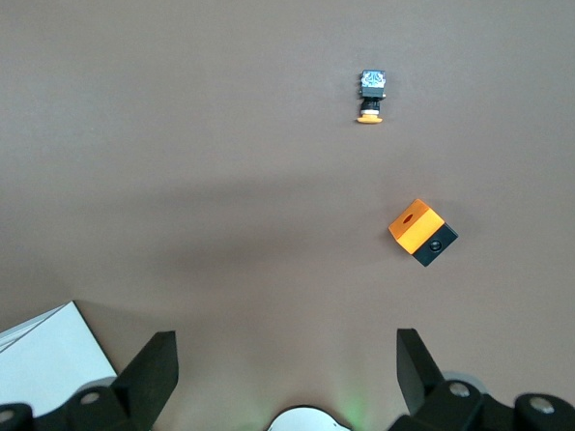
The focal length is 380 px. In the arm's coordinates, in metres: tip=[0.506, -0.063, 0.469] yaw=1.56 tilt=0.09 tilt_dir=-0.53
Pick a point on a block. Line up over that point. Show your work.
Block: pixel (419, 230)
Where the gripper would land: (315, 181)
Gap right in the picture: about 0.159 m
Gap up in the picture: about -0.065 m
Picture right, in the arm's axes = (cos(yaw), sin(yaw)) = (cos(1.56), sin(1.56)) = (0.011, 1.000)
Picture up, in the arm's axes = (-sin(yaw), cos(yaw)) = (-1.000, 0.011)
Move = gap right * picture right + gap up * picture up = 0.159 * (0.011, 1.000) + (-0.065) * (-1.000, 0.011) = (0.067, 0.158) m
Goal = tip + move = (0.506, -0.063) + (0.067, 0.158) = (0.573, 0.095) m
Distance to move = sqrt(0.067^2 + 0.158^2) = 0.172 m
Already lined up (within 0.02 m)? 0.172 >= 0.02, so no
